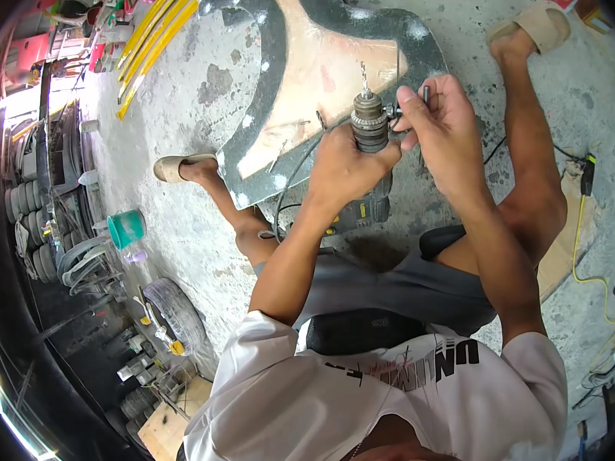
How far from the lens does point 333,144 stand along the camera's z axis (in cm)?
25.8

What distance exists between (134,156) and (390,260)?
1636 mm

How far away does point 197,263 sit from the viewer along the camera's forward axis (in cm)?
118.7

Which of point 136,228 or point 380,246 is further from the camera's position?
point 136,228

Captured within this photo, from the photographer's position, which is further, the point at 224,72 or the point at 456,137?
the point at 224,72

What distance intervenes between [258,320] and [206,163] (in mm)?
693

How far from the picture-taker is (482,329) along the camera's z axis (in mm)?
586

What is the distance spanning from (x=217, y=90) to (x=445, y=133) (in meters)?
0.896

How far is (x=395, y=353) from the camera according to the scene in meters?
0.311

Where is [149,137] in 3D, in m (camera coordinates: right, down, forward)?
(-0.924, -0.537, 1.068)

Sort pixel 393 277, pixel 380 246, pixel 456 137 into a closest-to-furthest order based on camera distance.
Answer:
pixel 456 137 < pixel 393 277 < pixel 380 246

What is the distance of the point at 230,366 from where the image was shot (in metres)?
0.268

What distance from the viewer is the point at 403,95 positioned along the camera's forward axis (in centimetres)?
19.3

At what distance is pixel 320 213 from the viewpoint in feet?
0.897

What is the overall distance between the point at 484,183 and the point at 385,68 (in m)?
0.333

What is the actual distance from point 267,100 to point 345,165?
370mm

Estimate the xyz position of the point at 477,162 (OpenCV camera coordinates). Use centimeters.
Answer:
(15.2, -6.0, 16.6)

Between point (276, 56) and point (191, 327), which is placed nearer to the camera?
point (276, 56)

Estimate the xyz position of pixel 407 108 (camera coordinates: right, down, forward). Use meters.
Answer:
(0.097, -0.119, 0.193)

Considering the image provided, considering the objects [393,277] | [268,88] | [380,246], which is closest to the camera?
[393,277]

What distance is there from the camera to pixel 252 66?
672 mm

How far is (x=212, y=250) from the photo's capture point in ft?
3.537

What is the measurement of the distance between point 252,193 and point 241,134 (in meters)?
0.161
